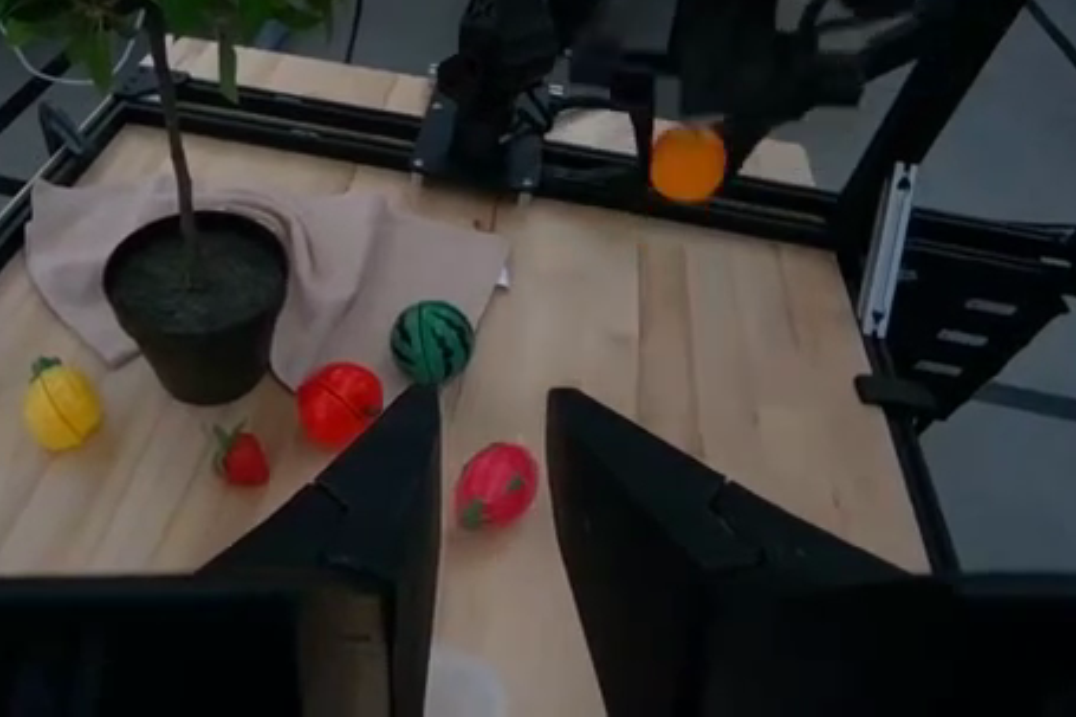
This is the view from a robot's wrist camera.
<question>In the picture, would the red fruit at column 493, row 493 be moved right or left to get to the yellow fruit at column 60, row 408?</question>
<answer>Left.</answer>
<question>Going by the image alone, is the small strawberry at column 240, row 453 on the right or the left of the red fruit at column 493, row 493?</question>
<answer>Left.</answer>
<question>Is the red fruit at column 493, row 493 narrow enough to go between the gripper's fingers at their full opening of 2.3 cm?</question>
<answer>No.</answer>
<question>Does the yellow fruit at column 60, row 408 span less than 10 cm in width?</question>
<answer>Yes.</answer>
